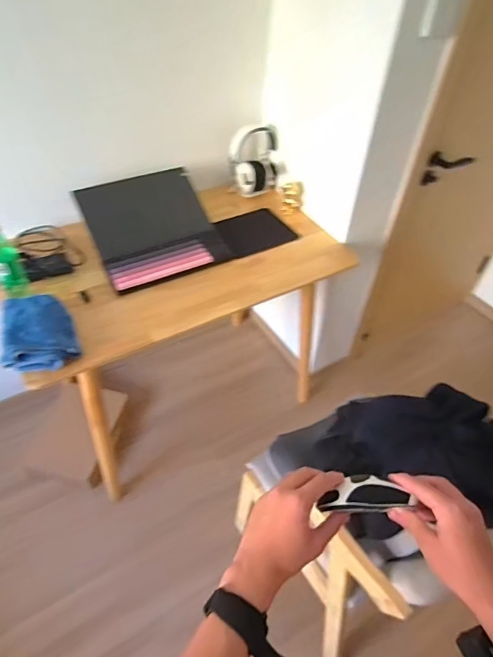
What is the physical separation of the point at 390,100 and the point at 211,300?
0.711 m

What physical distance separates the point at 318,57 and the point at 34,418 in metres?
1.599

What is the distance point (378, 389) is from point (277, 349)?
51.8cm

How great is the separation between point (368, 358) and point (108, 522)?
4.376 feet

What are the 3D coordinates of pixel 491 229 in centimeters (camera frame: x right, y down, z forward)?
(118.0, -47.4, 209.5)

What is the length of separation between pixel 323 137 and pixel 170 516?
5.486 ft

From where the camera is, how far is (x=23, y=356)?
38.86 inches

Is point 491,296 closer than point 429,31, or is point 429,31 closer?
point 429,31

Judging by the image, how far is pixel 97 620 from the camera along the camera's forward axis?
5.335 feet

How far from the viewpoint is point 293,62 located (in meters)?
1.322

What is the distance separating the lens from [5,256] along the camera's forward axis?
1049 millimetres

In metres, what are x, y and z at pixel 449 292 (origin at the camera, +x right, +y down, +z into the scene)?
(0.957, -0.171, 2.060)

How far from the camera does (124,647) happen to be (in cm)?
163.6

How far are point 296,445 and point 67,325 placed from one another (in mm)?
648

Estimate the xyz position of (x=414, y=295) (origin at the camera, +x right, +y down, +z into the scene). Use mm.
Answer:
(741, -144, 1921)

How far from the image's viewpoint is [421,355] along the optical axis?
2017 mm

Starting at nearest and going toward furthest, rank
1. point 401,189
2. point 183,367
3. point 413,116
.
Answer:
point 413,116 < point 401,189 < point 183,367

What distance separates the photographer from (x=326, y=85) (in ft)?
4.165

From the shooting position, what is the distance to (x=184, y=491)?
2019 mm

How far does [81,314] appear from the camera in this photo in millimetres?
1123

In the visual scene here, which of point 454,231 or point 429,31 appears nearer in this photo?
point 429,31

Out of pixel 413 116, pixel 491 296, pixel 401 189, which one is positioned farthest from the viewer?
pixel 491 296
